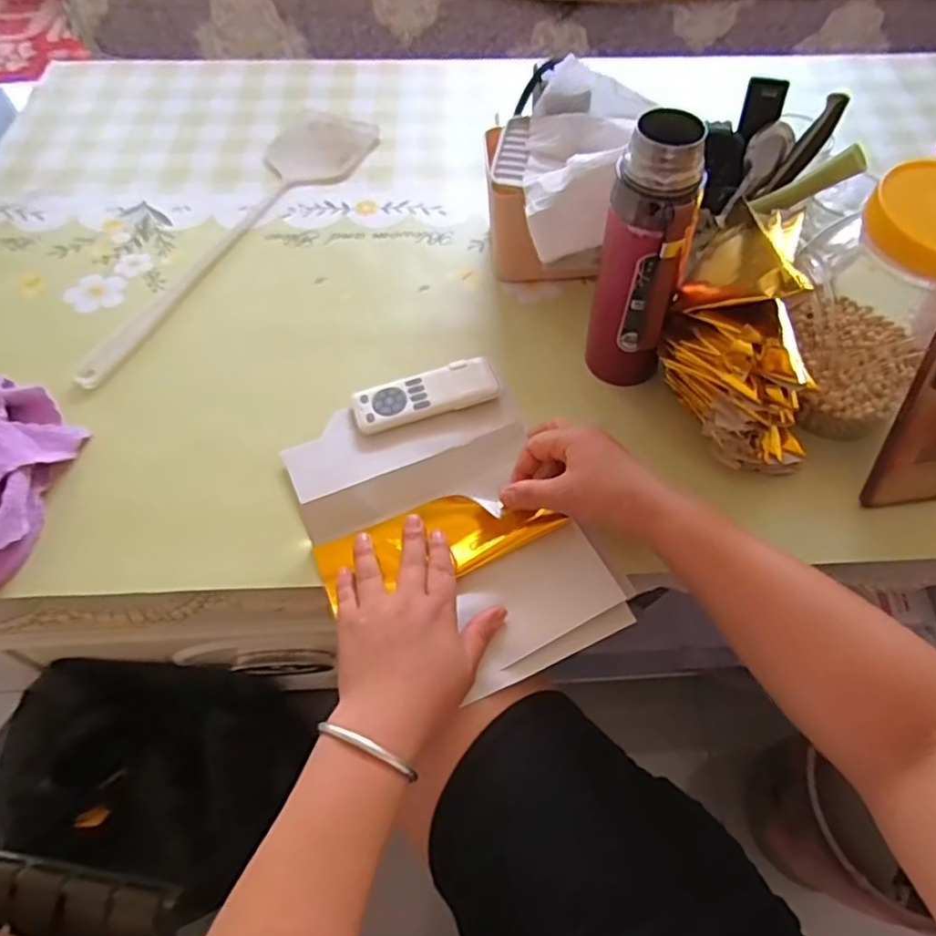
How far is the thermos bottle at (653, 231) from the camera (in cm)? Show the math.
Edge pixels: (676, 108), (618, 387)
True span ≈ 22.2 cm
Span in pixels = sqrt((676 - 618)^2 + (387 - 108)^2) = 285 px
Focal length ≈ 630 px
Distance from the camera = focal length * true span / span in pixels = 630 * 22.2 / 285 = 49.1 cm
